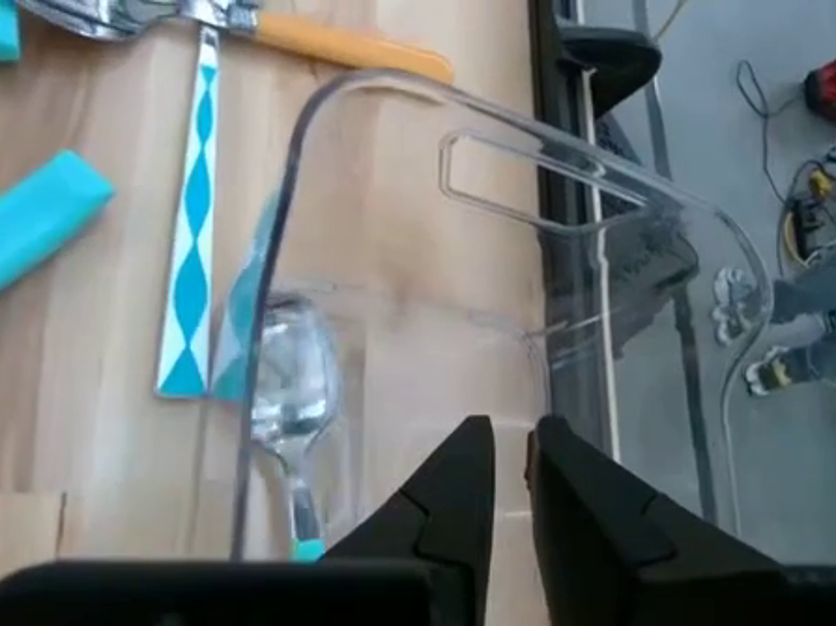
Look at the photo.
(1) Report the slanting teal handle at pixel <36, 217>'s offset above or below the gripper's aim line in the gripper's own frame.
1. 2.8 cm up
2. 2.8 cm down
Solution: 1
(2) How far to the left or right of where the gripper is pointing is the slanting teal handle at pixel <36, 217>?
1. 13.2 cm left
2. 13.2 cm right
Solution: 1
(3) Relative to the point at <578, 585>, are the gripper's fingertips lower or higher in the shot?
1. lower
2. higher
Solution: 2
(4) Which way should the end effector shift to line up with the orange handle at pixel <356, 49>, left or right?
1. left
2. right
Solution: 1
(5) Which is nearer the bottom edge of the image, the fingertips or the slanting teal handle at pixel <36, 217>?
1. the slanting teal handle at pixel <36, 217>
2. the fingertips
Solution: 2
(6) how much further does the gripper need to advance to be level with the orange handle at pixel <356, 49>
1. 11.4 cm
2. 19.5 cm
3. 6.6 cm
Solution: 2
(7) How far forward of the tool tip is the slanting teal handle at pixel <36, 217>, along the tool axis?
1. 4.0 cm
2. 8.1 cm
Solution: 2
